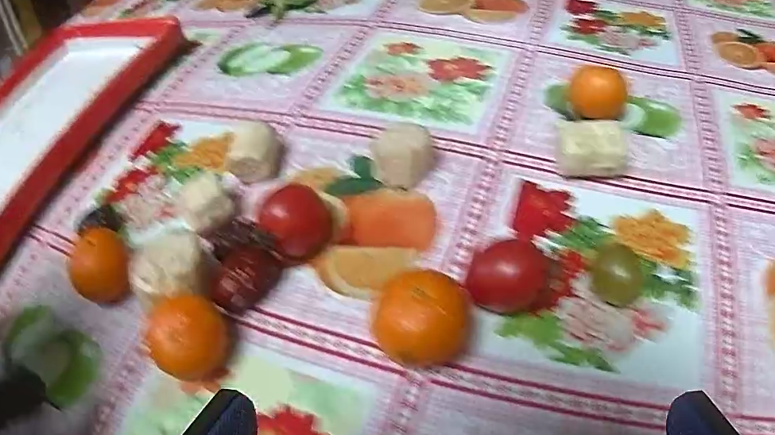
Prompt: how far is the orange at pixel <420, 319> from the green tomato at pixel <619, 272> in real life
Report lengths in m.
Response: 0.081 m.

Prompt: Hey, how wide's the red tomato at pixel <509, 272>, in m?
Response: 0.029 m.

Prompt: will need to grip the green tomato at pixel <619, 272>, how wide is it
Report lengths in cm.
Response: 2.2 cm.

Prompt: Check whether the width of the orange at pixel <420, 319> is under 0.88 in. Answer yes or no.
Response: No.

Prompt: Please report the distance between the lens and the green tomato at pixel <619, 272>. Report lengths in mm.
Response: 186 mm.

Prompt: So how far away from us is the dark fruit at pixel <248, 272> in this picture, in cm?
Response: 18.8 cm.

